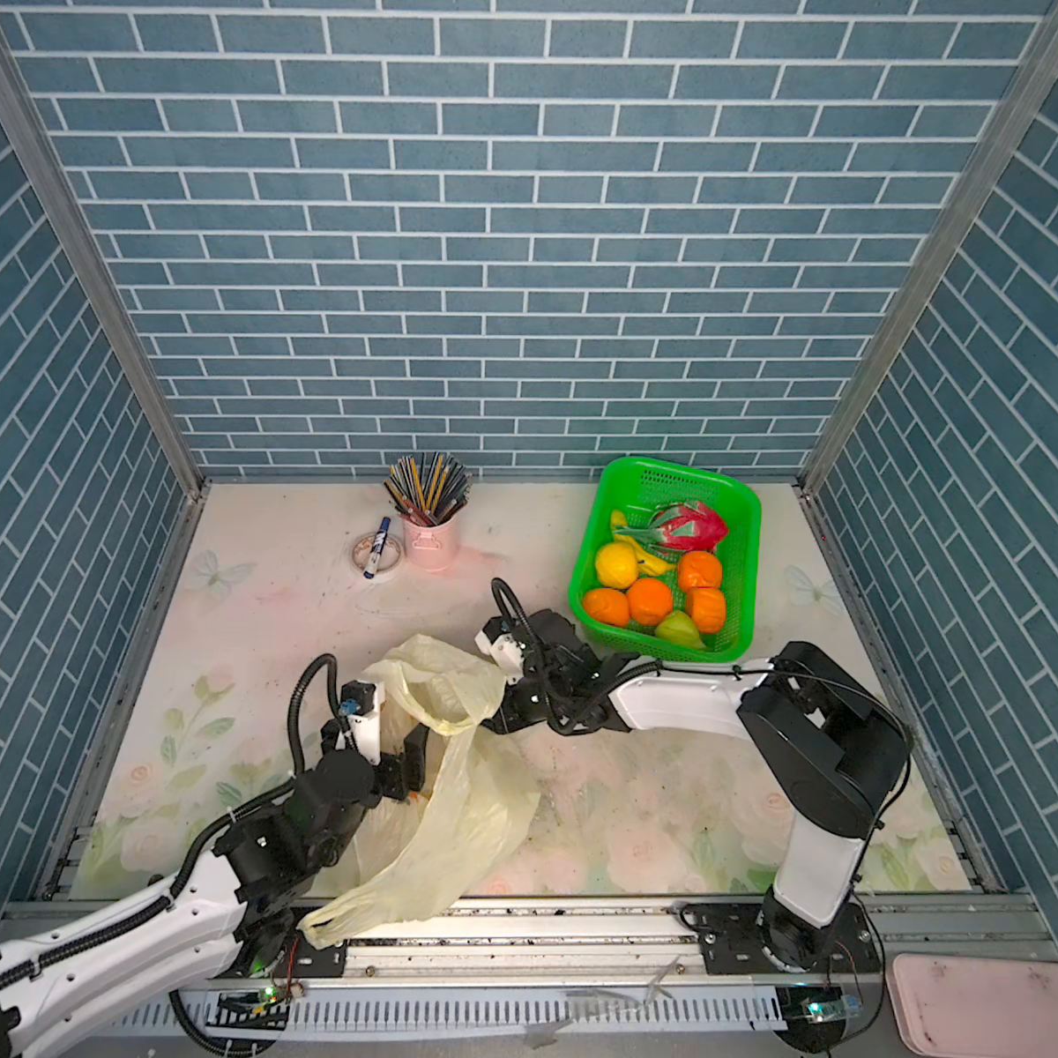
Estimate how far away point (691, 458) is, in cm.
124.1
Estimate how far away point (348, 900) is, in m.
0.65
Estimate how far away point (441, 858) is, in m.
0.71
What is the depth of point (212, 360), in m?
1.06
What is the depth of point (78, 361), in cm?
92.8
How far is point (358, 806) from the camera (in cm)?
62.2
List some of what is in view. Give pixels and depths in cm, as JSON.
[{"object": "red dragon fruit", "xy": [682, 526], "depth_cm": 106.8}, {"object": "bundle of coloured pencils", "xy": [429, 490], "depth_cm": 105.6}]
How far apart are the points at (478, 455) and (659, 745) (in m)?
0.60
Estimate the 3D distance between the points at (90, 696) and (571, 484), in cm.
87.4
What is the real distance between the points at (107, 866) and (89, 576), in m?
0.39
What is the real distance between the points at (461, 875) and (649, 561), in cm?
57.4
